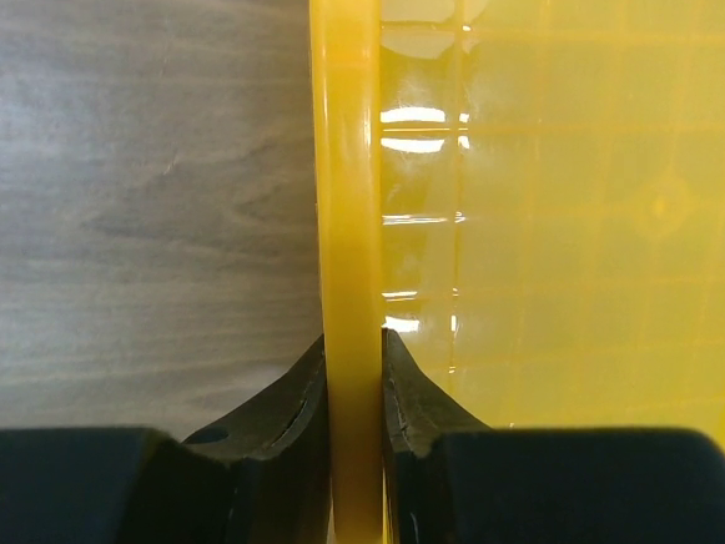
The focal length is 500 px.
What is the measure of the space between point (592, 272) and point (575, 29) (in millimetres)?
84

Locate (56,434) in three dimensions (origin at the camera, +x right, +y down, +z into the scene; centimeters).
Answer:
(-2.1, 1.1, 3.5)

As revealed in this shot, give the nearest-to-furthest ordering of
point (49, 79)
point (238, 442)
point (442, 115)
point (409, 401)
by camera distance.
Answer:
point (238, 442) < point (409, 401) < point (49, 79) < point (442, 115)

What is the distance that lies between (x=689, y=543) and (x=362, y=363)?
0.078 m

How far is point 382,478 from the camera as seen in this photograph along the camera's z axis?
111 mm

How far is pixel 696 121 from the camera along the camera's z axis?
17.3cm

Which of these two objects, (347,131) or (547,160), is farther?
(547,160)

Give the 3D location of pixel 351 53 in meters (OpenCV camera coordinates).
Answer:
(-0.002, -0.041, 0.092)

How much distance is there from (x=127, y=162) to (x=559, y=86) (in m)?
0.134

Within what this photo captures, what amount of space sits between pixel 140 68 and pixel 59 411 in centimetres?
10.3

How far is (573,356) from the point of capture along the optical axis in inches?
7.38

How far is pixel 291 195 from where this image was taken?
0.151 meters

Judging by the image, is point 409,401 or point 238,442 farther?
point 409,401

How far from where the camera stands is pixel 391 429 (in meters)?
0.076

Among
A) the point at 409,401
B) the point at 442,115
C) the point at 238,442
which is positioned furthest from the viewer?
the point at 442,115

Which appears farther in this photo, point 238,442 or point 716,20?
point 716,20

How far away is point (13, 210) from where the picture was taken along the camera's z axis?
131 millimetres

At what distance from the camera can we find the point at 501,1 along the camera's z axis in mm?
147

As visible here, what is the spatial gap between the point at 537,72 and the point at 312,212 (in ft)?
0.278

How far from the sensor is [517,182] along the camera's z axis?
16.6 centimetres

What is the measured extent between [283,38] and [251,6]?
1.1cm

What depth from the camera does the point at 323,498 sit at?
9.9 centimetres

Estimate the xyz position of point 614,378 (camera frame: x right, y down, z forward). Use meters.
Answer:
(0.103, 0.043, 0.196)
